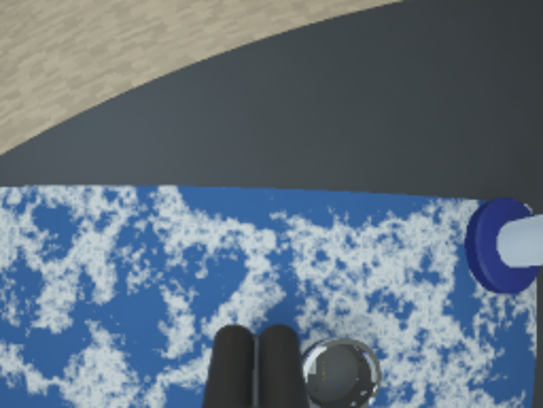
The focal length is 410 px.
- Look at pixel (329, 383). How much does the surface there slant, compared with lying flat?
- 0°
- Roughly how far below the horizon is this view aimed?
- 75°
